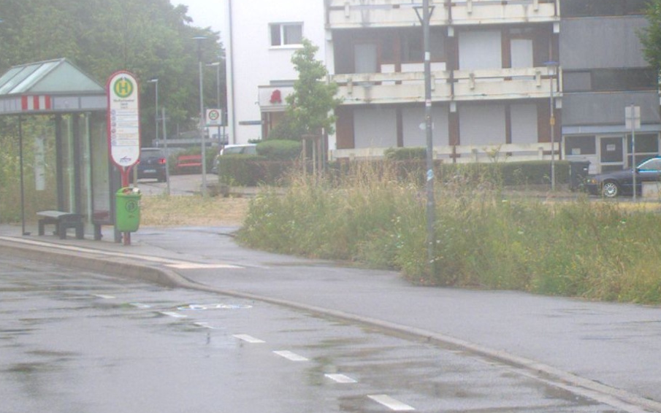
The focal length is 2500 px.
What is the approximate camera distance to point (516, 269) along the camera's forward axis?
99.6 feet

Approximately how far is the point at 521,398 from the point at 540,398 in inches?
20.5

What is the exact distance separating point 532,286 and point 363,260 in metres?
7.01

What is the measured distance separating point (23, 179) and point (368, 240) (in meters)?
18.5

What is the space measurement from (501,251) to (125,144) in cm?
1364

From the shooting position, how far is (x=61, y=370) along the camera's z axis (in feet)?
139

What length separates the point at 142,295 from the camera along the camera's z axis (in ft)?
96.6

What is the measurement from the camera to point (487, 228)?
31654mm

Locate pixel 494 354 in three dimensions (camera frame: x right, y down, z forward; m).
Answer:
(1.27, 1.14, 19.28)

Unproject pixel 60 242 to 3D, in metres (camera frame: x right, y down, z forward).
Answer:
(-4.55, 0.60, 42.48)

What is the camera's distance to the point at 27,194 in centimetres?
5255

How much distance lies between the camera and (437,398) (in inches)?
615

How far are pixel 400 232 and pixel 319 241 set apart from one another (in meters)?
4.21

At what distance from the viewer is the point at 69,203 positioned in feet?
172

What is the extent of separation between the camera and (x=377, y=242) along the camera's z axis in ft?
119

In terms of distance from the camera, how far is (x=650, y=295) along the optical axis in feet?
85.9

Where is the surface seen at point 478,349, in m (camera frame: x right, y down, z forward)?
(1.17, 1.12, 19.69)
